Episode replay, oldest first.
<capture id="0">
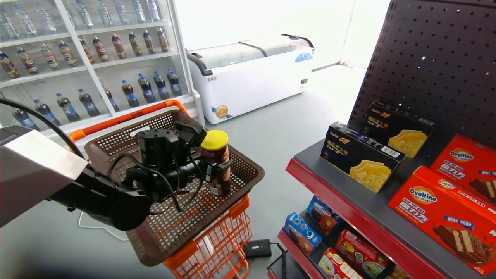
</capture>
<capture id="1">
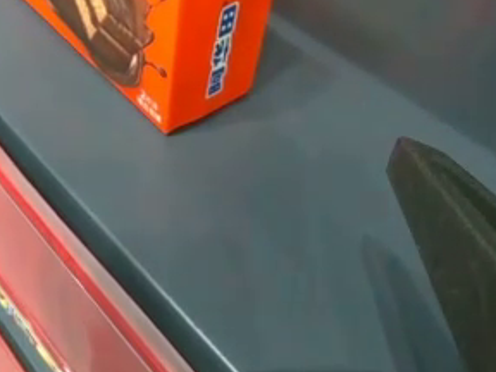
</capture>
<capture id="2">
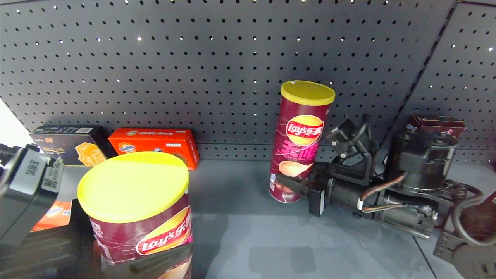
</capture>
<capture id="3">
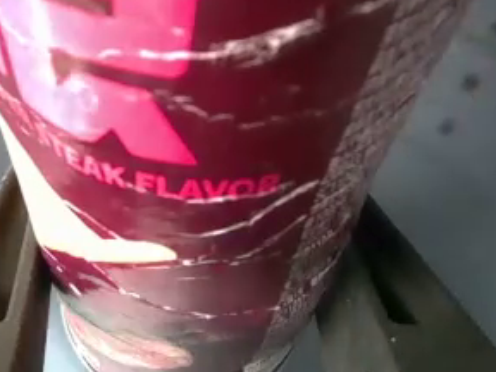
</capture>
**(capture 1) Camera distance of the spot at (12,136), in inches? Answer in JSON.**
{"answer_in": 7.9}

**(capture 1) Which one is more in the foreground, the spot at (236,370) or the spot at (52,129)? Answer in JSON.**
{"answer": "spot at (236,370)"}

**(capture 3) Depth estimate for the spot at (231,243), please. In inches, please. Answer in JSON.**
{"answer_in": 2.8}

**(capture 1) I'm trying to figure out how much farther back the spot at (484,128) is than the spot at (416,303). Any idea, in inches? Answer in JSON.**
{"answer_in": 2.3}

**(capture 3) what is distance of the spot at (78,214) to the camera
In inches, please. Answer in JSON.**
{"answer_in": 2.8}

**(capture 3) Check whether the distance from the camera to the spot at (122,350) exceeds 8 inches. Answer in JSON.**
{"answer": false}

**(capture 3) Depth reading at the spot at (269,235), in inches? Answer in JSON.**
{"answer_in": 2.8}

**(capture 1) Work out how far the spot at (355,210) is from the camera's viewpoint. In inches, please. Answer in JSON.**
{"answer_in": 8.1}

